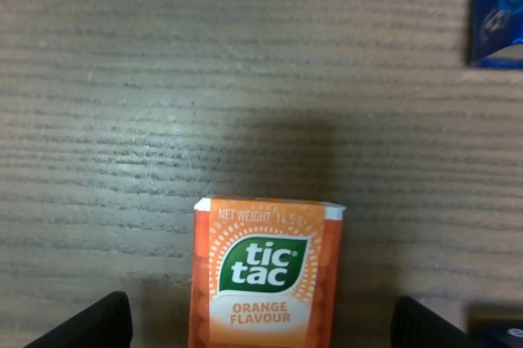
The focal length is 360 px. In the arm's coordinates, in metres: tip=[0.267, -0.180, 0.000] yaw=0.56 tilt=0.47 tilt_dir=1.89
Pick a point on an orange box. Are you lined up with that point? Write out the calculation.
Orange box: pixel (267, 307)
Spot straight below the gripper: (254, 318)
Offset right in the image ≈ 0.001 m
Offset up in the image ≈ 0.010 m
Image right, in the arm's axes = (cos(yaw), sin(yaw)) = (cos(0.56), sin(0.56)) = (0.847, 0.531)
Image up, in the arm's axes = (-sin(yaw), cos(yaw)) = (-0.531, 0.847)
Move = offset right · image right + offset up · image up = 0.001 · (0.847, 0.531) + 0.010 · (-0.531, 0.847) = (-0.004, 0.009) m
Goal = tip + move = (0.267, -0.180) + (-0.004, 0.009) = (0.263, -0.171) m
Length of the move = √((-0.004)² + 0.009²) = 0.010 m
Lined up (within 0.02 m)? 0.010 < 0.02, so yes
